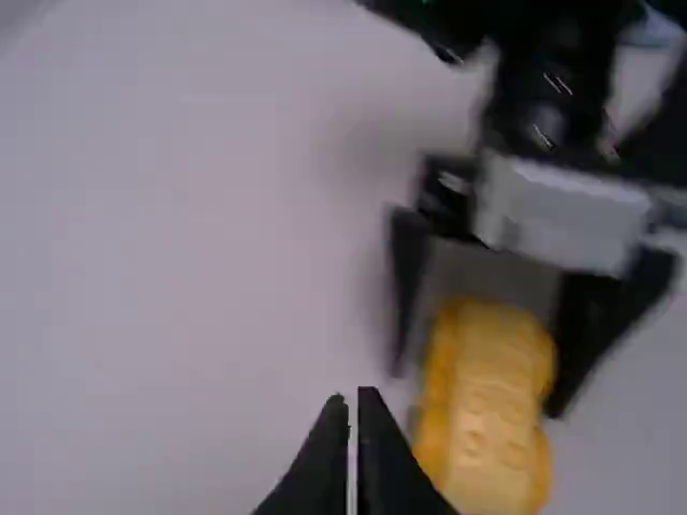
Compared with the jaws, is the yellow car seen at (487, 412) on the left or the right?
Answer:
Right
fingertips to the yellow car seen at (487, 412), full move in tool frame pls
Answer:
56 mm to the right, 60 mm down, 58 mm forward
